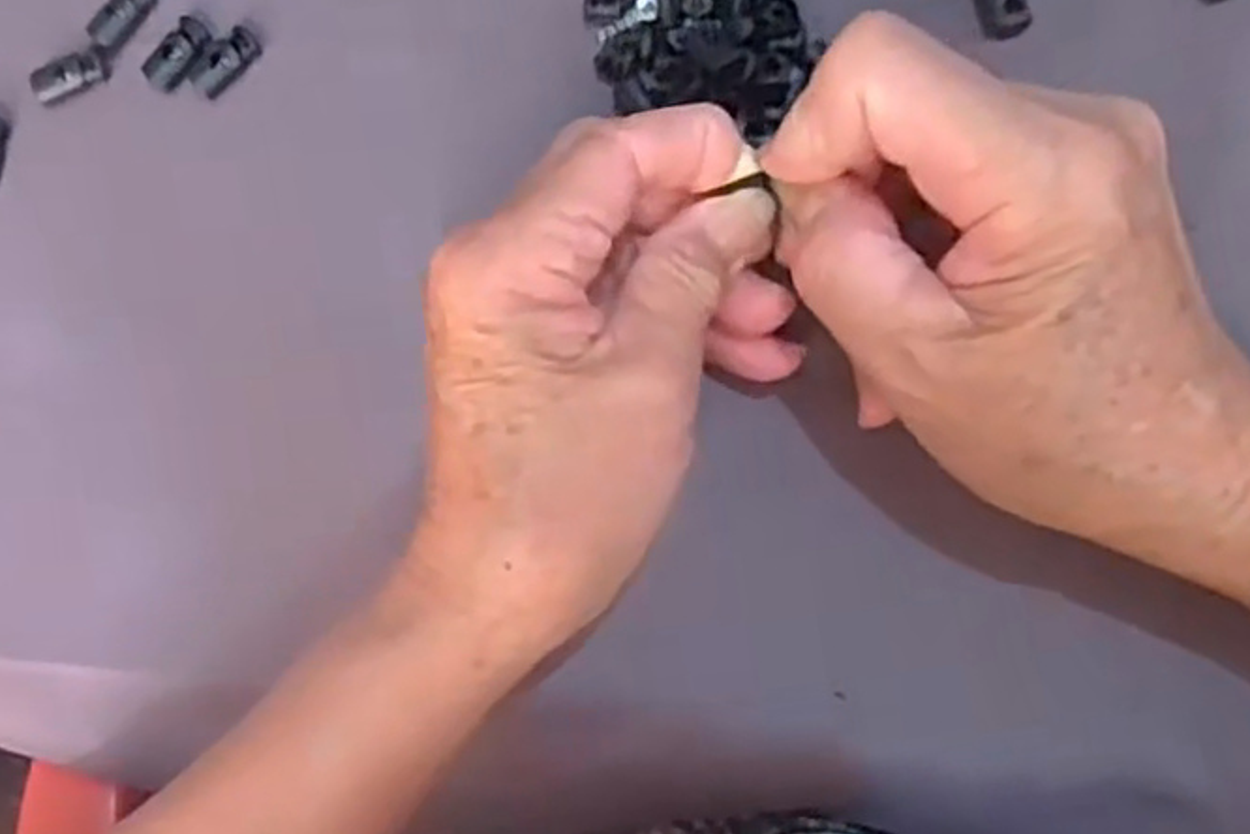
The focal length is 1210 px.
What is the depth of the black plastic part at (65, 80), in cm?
33.6
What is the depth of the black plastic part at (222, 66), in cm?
33.3
